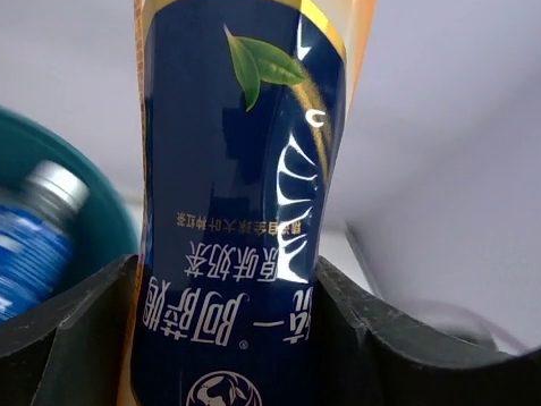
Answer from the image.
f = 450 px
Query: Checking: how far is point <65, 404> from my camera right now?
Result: Somewhere near 3.2 inches.
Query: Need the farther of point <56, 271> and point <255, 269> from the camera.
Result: The farther one is point <56, 271>.
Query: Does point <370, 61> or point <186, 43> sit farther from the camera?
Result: That would be point <370, 61>.
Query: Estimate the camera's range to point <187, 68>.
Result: Maybe 3.6 inches.
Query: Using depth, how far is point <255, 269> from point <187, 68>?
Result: About 1.7 inches.
